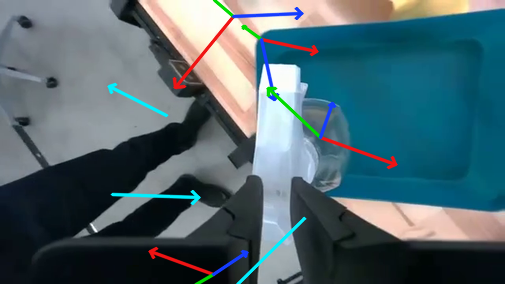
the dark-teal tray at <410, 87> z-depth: 30.8 cm.
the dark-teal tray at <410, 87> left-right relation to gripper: Right.
